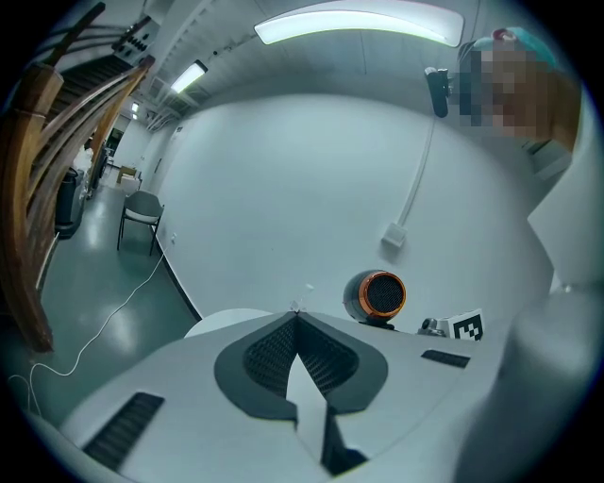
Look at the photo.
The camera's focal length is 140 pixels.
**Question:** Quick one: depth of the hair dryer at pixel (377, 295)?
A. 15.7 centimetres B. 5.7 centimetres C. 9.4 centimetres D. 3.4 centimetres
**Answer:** A

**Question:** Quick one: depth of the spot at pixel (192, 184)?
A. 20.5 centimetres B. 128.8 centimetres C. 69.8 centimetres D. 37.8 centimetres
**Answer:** B

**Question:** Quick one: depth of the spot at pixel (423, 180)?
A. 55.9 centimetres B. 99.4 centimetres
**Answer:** A

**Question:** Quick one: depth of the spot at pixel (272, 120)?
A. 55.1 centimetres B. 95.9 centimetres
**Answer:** B

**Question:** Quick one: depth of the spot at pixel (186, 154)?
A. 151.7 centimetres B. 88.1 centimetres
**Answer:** A

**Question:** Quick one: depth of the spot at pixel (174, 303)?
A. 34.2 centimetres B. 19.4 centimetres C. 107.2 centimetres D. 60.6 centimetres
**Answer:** C

